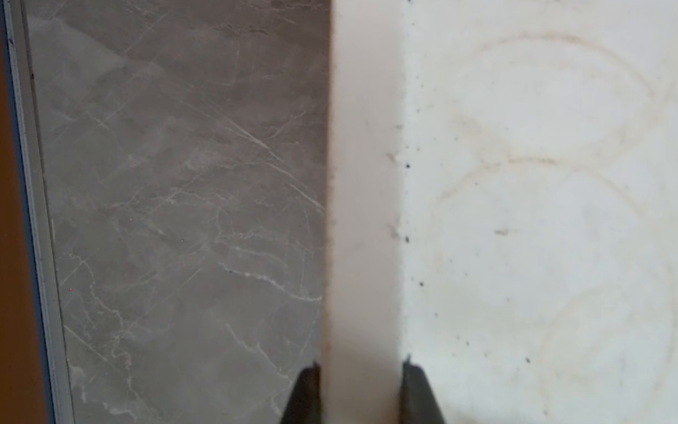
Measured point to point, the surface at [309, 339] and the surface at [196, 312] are 9 cm apart.
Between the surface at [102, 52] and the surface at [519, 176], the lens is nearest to the surface at [519, 176].
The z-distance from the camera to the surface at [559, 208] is 12 cm.
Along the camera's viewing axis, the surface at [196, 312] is 38 cm out.
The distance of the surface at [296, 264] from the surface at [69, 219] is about 19 cm.
